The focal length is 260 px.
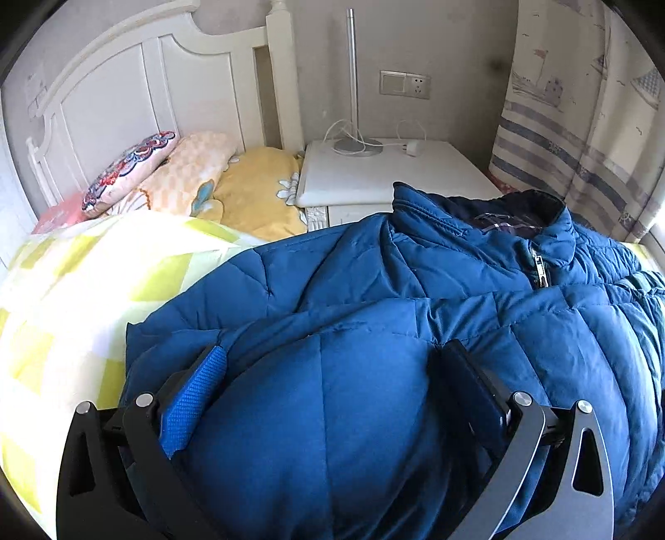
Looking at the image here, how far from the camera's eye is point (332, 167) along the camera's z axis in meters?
0.64

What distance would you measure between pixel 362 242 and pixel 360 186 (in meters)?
0.43

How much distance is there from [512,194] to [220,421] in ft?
1.09

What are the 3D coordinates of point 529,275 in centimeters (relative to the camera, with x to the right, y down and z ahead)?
(14.0, 0.0, 14.5)

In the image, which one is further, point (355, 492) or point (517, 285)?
point (517, 285)

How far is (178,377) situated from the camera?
0.08 meters

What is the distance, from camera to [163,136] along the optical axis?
564 mm

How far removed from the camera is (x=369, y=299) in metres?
0.14

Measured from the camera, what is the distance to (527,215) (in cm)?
20.7

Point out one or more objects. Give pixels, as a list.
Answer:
- headboard (125,96)

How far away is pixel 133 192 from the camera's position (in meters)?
0.48

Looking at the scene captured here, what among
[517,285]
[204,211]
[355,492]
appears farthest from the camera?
[204,211]

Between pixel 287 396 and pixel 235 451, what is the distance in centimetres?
2.8

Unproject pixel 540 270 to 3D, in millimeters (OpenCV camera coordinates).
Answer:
(151, -3, 143)

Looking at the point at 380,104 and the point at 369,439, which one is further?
the point at 380,104

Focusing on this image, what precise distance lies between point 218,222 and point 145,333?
0.47 m

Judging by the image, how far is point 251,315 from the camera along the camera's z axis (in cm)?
13.9

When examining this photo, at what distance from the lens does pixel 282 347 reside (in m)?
0.10
